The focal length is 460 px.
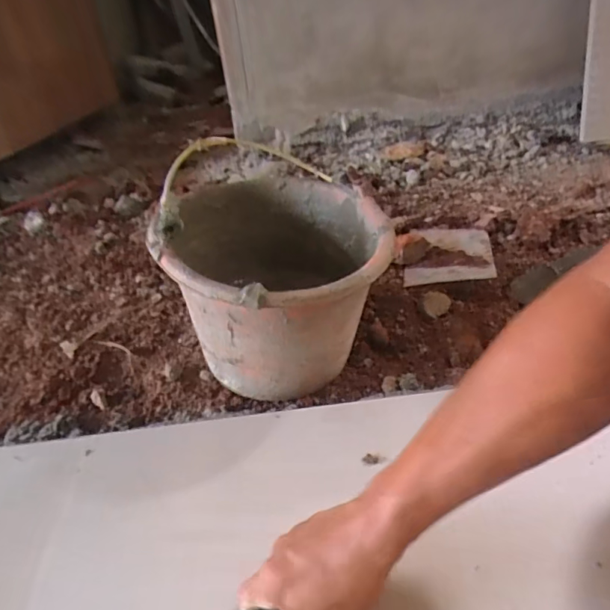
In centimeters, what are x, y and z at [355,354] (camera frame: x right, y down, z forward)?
(6.7, 6.6, 60.8)

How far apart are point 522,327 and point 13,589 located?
1.503 ft

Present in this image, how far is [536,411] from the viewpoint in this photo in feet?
0.875

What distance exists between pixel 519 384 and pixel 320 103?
3.712ft

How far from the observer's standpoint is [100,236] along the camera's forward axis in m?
0.999

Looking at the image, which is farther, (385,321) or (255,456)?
(385,321)

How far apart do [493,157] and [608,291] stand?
990mm

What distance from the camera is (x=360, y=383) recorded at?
0.562m

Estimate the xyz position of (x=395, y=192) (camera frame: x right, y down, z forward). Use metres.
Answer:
(0.203, -0.253, 1.026)

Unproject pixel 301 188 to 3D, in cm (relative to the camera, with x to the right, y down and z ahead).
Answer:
(-0.4, -15.6, 60.7)

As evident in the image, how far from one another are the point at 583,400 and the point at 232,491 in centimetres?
32.0

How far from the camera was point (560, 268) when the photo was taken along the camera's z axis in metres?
0.660

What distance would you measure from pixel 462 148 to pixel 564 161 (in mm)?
238

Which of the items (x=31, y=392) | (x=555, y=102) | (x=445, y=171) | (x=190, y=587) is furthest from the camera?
(x=555, y=102)

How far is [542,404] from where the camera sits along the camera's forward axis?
0.871 ft

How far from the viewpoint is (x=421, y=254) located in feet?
2.577

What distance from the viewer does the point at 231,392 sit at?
56.6cm

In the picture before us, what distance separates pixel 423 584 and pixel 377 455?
0.389 feet

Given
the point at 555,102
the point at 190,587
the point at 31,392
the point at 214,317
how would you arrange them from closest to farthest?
the point at 190,587, the point at 214,317, the point at 31,392, the point at 555,102

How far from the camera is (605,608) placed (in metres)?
0.334

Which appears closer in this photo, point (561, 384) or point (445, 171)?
point (561, 384)

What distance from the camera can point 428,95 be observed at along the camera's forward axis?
1.201 meters

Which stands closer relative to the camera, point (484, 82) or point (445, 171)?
point (445, 171)
